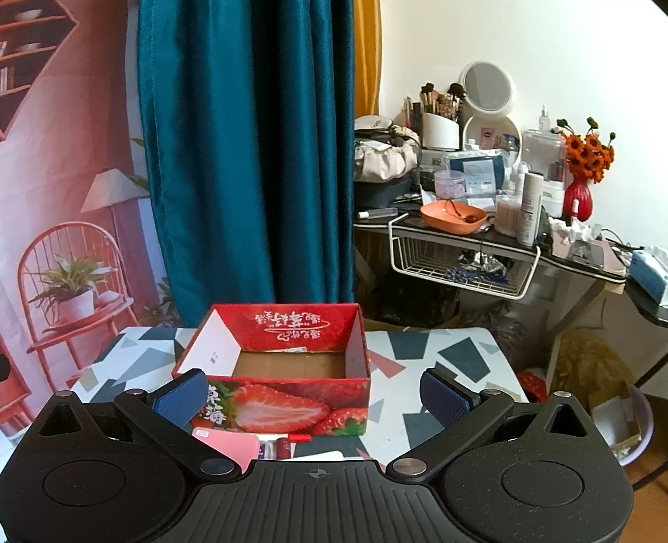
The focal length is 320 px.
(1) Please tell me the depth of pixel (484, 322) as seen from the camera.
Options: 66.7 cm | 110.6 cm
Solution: 110.6 cm
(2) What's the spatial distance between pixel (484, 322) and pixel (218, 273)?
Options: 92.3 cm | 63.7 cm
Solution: 92.3 cm
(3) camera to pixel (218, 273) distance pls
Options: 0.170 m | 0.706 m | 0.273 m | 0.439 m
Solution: 0.706 m
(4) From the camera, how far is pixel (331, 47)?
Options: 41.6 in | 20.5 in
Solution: 20.5 in
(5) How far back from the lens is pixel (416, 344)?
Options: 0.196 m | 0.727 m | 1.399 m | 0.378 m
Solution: 0.727 m
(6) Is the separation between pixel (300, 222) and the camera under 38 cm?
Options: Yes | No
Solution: No
